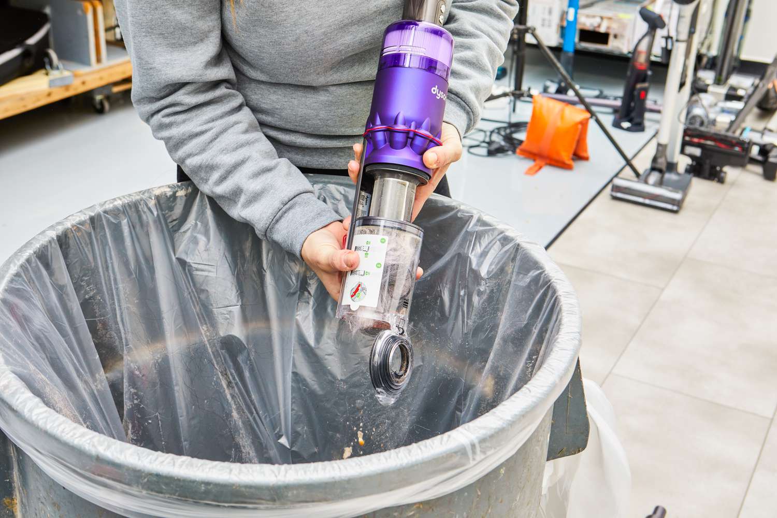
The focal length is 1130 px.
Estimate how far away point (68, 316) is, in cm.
142.1
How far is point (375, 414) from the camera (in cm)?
152.4
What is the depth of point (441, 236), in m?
1.503
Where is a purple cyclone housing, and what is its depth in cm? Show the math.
Pixel: (408, 98)
Endpoints: (394, 169), (423, 22)
Apparent span = sqrt((423 - 394)^2 + (169 - 22)^2) = 150 px
Actual span ≈ 18.0 cm
Distance from the camera = focal length * actual span / apparent span = 1130 * 18.0 / 150 = 135.6 cm
